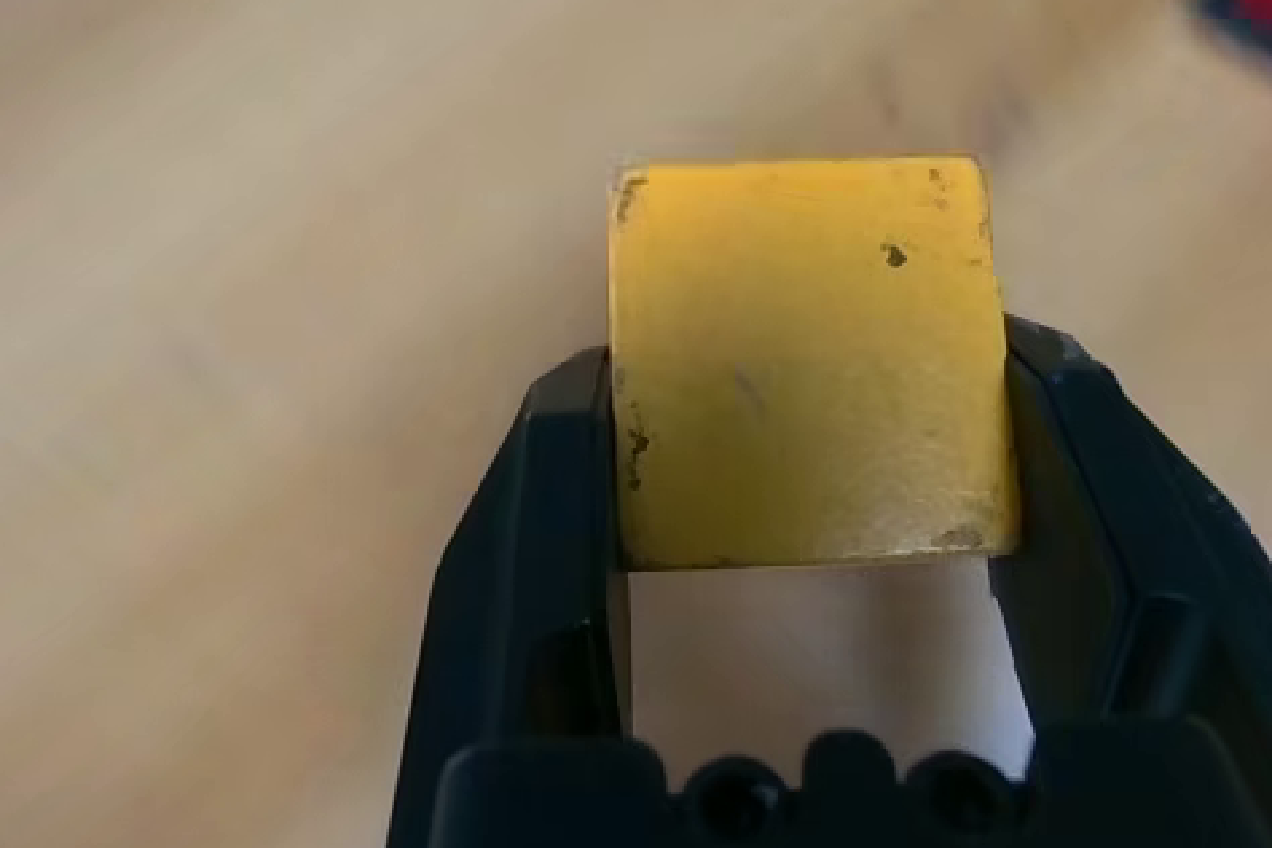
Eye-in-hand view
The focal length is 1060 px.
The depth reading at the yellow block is 10.2 cm.
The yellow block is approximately 3.8 cm in width.
